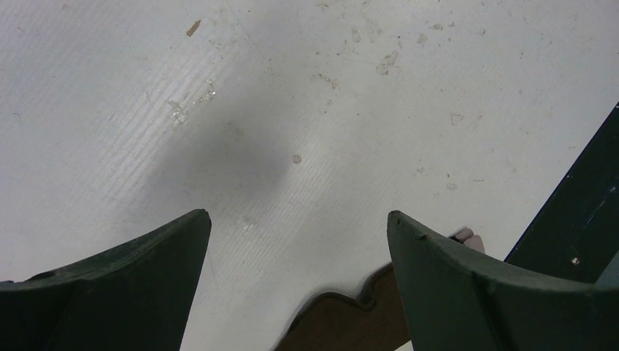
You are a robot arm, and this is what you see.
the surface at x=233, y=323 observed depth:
0.249 metres
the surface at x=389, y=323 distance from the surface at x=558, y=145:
0.239 metres
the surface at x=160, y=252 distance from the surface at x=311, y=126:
0.156 metres
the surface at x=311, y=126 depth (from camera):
0.235 metres
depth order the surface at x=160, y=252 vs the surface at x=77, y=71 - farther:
The surface at x=77, y=71
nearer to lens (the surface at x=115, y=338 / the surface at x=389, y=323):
The surface at x=115, y=338
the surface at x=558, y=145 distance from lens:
0.307 metres
